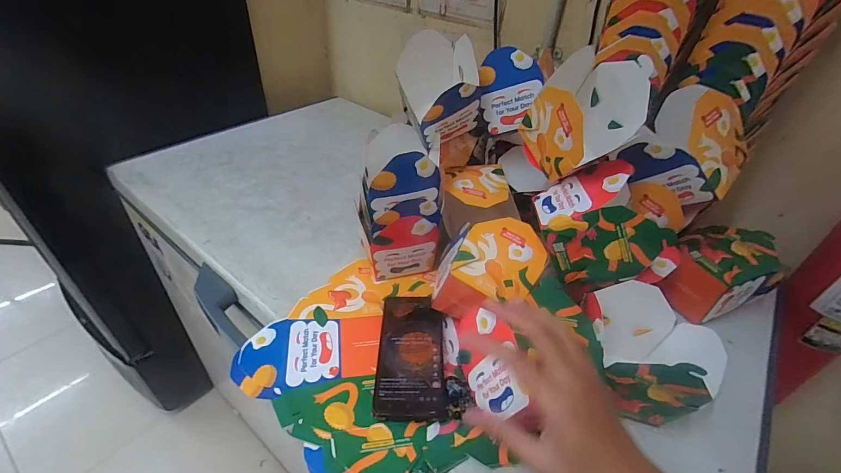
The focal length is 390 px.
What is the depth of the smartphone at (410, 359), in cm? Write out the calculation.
Edges: (411, 297), (410, 421)
Real size across the view ≈ 15.1 cm
Size in pixels = √((411 − 410)² + (421 − 297)²) = 124 px
Depth = focal length × real size ÷ size in pixels = 390 × 15.1 ÷ 124 = 47.5 cm
